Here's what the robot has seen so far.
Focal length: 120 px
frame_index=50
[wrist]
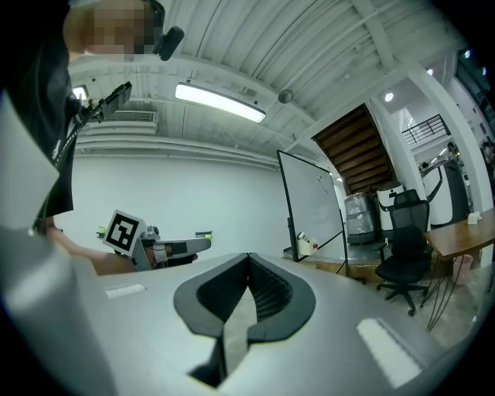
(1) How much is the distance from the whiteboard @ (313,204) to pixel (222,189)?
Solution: About 6.0 feet
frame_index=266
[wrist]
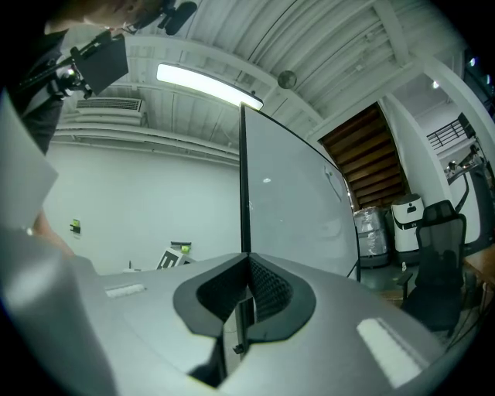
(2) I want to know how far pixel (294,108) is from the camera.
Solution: About 4.8 feet
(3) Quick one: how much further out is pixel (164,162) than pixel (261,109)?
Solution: About 0.9 feet
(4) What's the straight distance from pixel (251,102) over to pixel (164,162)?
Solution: About 5.7 feet
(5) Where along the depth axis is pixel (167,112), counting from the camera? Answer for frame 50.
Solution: About 4.7 feet
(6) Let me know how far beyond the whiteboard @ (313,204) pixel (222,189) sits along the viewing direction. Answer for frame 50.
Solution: About 4.5 feet
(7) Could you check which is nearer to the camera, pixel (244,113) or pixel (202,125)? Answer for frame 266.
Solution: Pixel (244,113)
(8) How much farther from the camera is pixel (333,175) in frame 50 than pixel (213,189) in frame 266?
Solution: 6.8 feet
